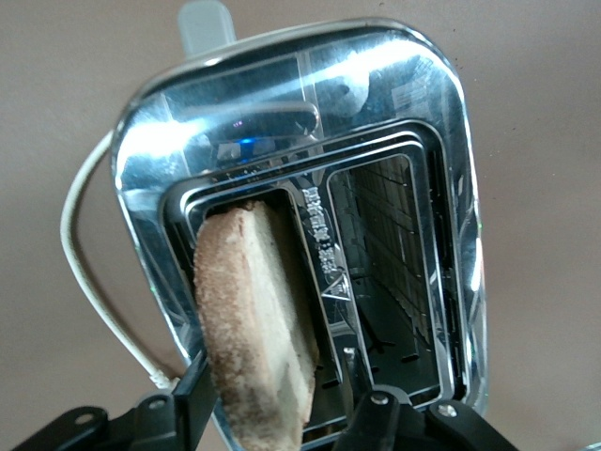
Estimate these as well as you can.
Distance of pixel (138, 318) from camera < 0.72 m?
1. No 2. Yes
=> 2.
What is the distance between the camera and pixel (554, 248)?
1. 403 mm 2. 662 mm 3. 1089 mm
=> 1.
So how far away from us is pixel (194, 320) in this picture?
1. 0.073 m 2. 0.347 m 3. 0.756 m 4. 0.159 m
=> 4.
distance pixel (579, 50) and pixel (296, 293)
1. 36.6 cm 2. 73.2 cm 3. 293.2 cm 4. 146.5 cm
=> 1.
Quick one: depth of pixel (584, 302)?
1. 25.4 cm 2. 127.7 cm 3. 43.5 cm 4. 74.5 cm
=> 3.
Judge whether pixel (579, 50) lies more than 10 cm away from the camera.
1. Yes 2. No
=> 1.
